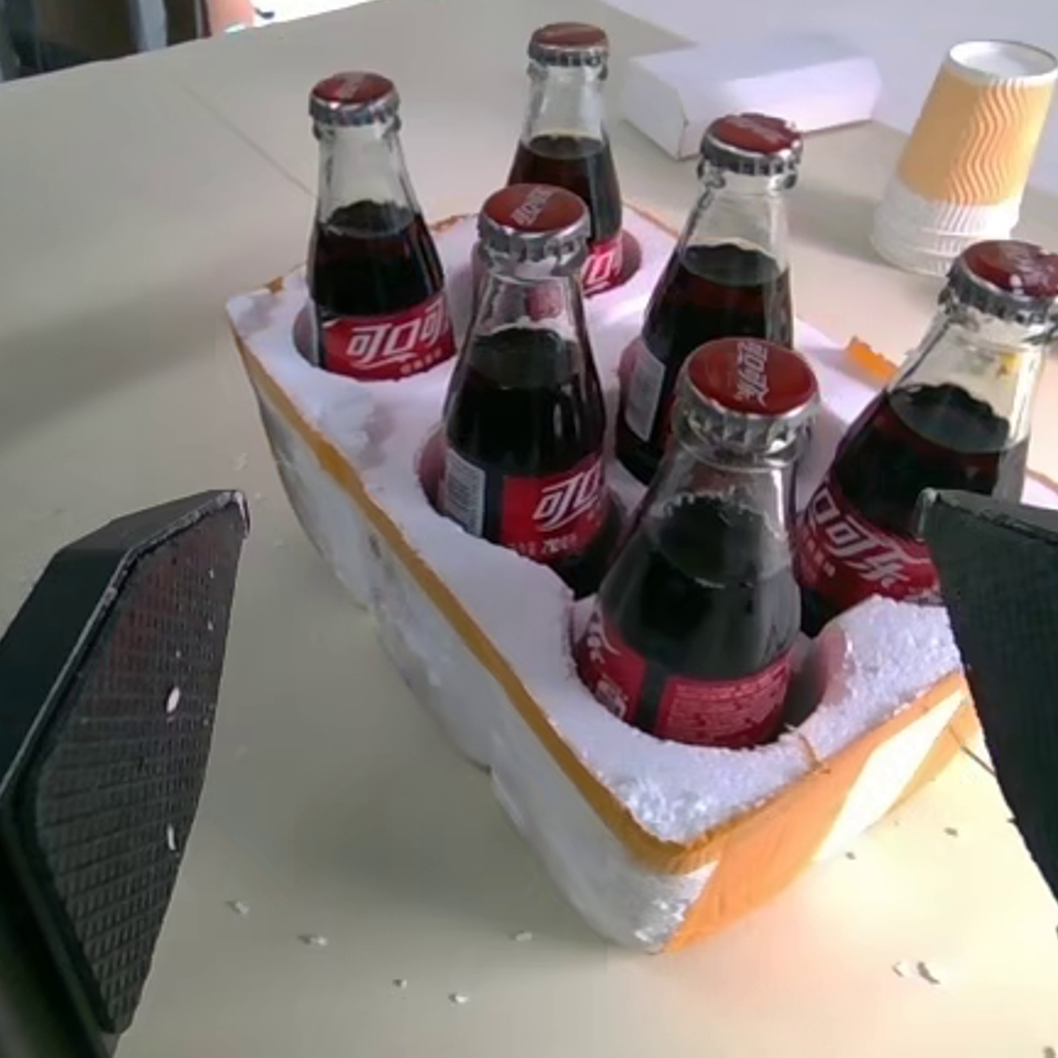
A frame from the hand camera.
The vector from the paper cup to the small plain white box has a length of 0.165m.
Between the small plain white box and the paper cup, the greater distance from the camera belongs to the small plain white box.
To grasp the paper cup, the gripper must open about 0.070m.
